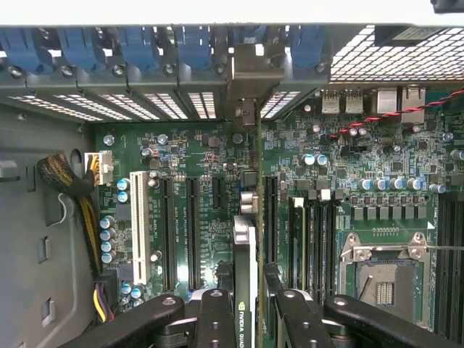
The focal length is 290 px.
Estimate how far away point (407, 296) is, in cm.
23.5
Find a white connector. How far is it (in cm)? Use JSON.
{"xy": [139, 177], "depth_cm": 21.0}
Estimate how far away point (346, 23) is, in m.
0.075
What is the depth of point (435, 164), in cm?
23.1
